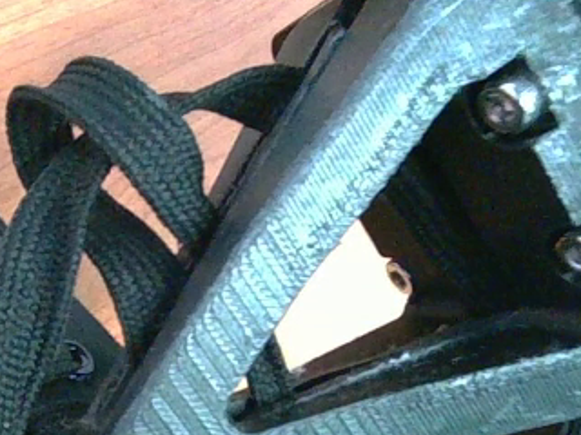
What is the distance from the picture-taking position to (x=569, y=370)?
0.298 ft

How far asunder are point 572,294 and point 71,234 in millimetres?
64

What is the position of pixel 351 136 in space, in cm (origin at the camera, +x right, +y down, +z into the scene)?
(0.6, -0.9, 8.1)

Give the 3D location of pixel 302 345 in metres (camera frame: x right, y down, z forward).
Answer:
(0.004, 0.042, 0.234)

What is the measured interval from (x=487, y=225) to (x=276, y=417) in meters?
0.040

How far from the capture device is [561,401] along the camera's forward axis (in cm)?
9.1

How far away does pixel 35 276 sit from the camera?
83mm

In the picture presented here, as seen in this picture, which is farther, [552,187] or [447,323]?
[447,323]

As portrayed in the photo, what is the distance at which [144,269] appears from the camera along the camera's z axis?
87 millimetres

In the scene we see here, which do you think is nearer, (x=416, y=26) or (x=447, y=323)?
(x=416, y=26)

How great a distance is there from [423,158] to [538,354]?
0.031m

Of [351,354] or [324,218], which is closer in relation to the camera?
[324,218]

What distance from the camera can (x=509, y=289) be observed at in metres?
0.107

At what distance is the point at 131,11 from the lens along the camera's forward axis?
273 mm

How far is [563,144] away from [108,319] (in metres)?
0.141

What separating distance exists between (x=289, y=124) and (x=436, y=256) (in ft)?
0.119

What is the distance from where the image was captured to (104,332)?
0.482 ft

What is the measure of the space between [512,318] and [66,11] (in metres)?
0.206

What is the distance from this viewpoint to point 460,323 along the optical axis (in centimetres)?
10.7

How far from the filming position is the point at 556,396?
91 mm

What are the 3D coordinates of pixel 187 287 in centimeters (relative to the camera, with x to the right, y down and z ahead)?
(-1.3, 0.9, 8.6)
